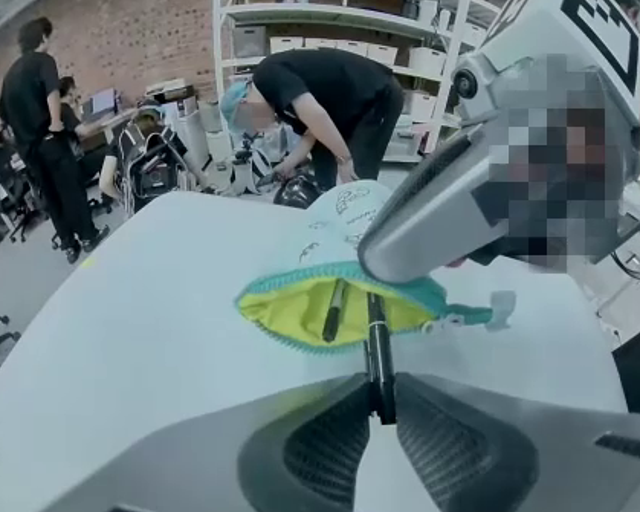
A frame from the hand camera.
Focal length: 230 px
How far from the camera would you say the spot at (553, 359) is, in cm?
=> 13.7 centimeters.
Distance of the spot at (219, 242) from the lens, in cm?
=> 29.0 centimeters.
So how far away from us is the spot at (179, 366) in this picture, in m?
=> 0.175 meters.
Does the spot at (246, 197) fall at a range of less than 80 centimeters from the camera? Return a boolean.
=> False
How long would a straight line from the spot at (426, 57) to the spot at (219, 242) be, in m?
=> 2.392 meters.
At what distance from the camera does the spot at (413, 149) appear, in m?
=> 2.113 meters.
